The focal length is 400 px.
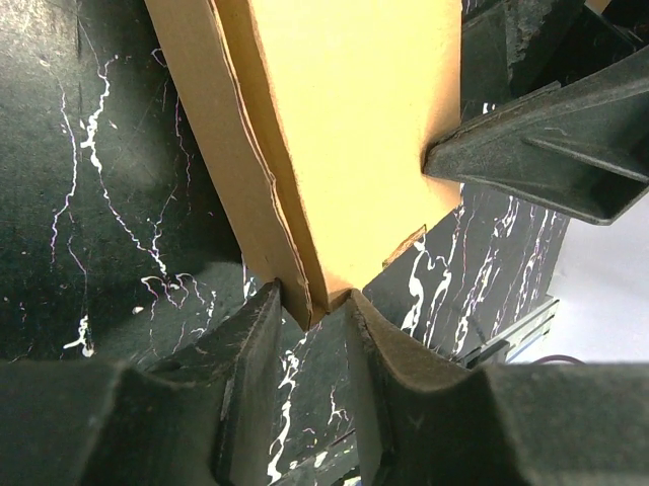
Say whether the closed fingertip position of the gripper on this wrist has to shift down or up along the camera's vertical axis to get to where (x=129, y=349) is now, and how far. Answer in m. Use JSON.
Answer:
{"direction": "down", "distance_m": 0.020}

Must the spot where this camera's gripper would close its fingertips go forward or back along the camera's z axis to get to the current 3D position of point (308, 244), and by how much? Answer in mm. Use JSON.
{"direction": "back", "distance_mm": 26}

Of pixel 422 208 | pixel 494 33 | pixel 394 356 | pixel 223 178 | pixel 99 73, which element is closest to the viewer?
pixel 394 356

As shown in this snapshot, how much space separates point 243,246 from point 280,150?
0.06 m

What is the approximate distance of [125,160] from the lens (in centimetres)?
12.7

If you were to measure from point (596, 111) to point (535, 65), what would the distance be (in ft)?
0.29

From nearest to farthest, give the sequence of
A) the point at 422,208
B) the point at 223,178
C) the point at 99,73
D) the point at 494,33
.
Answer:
the point at 99,73
the point at 223,178
the point at 422,208
the point at 494,33

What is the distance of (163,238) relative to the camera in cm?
14.4

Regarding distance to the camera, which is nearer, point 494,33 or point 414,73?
point 414,73

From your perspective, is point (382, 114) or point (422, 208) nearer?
point (382, 114)

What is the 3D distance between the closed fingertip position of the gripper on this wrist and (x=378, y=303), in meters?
0.12

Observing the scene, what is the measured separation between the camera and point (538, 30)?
190 millimetres

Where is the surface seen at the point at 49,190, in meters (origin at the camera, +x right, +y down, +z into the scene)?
(-0.078, -0.016, 0.115)

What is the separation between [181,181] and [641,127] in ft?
0.53

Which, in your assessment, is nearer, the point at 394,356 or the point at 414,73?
the point at 394,356

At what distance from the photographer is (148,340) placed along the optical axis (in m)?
0.15

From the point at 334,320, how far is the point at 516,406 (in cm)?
20.4

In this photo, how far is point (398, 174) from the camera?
0.14m

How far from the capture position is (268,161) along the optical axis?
0.362 ft

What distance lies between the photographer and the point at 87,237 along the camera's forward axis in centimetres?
12.6

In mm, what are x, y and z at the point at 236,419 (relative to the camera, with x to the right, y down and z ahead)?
(-12, 27, 61)

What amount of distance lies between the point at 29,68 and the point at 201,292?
0.09m

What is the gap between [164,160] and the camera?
5.33 inches

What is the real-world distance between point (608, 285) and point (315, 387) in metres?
0.53

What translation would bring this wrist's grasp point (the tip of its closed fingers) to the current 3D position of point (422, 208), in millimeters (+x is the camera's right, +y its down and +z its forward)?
(45, -34, 14)

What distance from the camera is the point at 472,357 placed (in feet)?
1.42

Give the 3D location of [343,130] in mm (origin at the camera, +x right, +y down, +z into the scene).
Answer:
(8, -34, 117)
